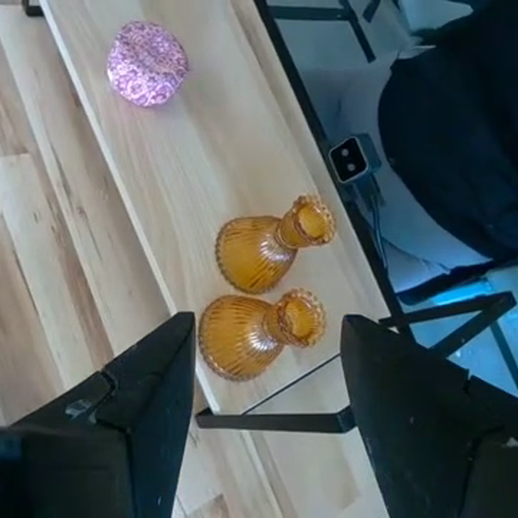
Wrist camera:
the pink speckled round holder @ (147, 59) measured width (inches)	2.3
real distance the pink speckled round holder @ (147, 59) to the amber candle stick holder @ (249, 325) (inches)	8.9
